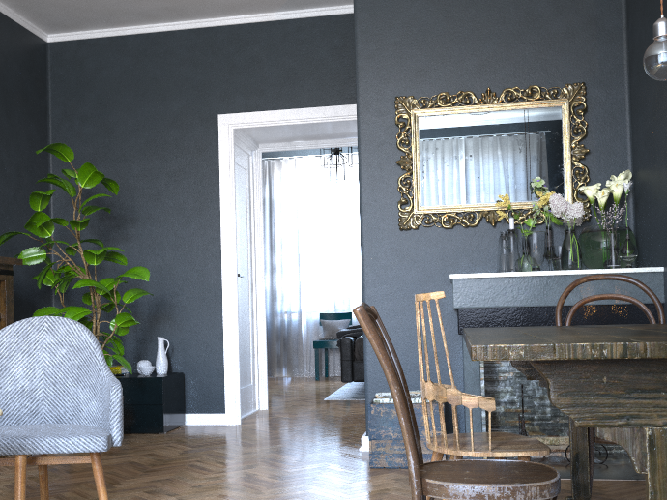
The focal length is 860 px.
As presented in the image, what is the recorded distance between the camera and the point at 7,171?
19.3 ft

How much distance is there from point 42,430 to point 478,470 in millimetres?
1554

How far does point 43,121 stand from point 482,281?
3.83 meters

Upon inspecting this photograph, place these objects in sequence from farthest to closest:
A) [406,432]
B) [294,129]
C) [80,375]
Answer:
[294,129]
[80,375]
[406,432]

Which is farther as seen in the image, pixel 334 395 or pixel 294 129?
pixel 334 395

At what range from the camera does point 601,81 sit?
4.88 metres

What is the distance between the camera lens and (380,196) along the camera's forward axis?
501 centimetres

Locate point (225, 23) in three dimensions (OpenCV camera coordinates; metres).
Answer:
(-0.80, -1.67, 6.39)

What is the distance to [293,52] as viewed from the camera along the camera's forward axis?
6312 millimetres

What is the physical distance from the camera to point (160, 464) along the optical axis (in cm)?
453

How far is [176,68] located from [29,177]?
4.46ft

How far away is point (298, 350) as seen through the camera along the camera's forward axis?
1075 cm

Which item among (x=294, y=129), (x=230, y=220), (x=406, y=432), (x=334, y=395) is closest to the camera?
(x=406, y=432)

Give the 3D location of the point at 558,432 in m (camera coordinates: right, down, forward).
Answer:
(1.23, 1.00, 4.74)

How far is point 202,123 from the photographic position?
6.37 metres

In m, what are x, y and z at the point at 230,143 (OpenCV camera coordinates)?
(-0.76, -0.78, 6.31)

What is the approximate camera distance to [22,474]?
276 centimetres

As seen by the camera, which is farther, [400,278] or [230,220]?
[230,220]

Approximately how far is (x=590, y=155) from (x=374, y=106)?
1.23m

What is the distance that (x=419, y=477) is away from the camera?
1.99 metres

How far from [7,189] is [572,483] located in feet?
14.5

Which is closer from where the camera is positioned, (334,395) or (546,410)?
(546,410)

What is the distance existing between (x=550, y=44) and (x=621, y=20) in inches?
15.3
